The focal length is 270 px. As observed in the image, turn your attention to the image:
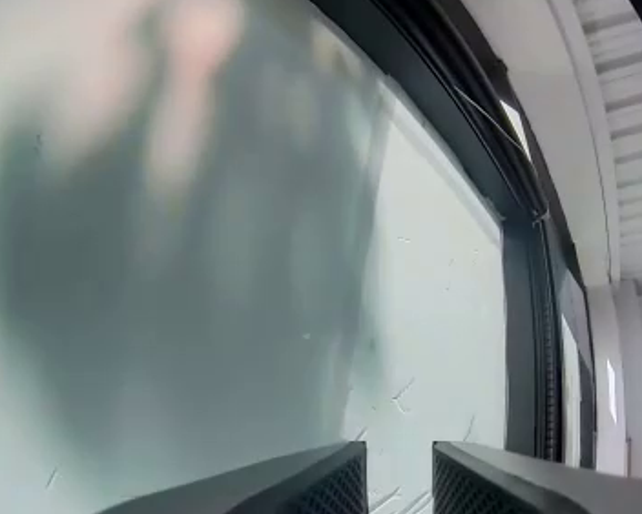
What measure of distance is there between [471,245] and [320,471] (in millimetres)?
438

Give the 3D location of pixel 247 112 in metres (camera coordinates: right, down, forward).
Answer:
(-0.062, -0.116, 0.221)

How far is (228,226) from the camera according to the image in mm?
188

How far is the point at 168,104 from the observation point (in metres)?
0.18

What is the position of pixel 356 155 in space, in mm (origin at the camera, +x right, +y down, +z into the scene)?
(34, -108, 289)

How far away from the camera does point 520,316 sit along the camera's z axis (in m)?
0.43

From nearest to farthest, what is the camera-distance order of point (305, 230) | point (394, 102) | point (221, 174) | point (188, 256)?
1. point (188, 256)
2. point (221, 174)
3. point (305, 230)
4. point (394, 102)

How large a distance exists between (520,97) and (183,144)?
4.832 ft

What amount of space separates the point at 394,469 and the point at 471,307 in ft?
0.87

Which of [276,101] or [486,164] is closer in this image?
[276,101]

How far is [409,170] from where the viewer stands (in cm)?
34.8

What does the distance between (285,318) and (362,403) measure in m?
0.10

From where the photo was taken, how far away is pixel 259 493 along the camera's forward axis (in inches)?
2.47

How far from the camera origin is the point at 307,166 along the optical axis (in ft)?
0.80

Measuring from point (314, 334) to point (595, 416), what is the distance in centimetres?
286.8

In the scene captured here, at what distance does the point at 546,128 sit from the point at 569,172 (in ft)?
1.28

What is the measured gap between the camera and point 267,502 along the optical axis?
5.9 cm

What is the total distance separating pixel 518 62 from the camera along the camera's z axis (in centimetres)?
90.0

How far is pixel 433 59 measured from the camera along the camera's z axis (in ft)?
1.02

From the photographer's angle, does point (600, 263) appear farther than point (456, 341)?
Yes

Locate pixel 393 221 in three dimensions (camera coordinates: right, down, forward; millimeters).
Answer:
(77, -41, 297)

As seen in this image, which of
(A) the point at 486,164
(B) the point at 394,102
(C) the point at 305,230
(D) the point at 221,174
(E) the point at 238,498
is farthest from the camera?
(A) the point at 486,164
